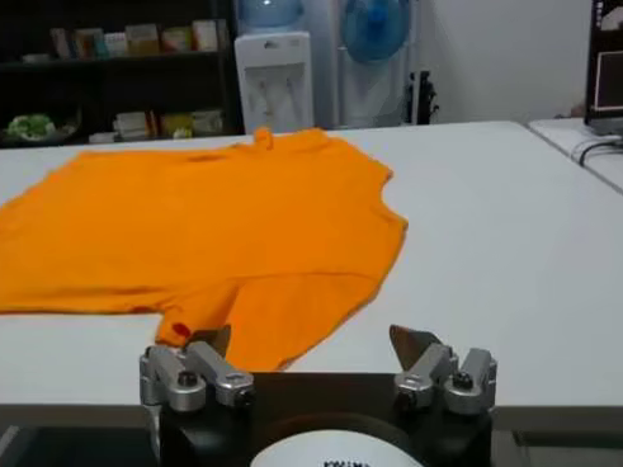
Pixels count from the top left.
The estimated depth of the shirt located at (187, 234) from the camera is 472 mm.
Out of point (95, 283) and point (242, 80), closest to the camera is point (95, 283).
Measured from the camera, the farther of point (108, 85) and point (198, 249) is point (108, 85).
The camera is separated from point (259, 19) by 1649 mm.
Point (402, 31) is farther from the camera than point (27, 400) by 1269 mm.
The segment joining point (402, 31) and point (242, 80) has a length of 640 mm.
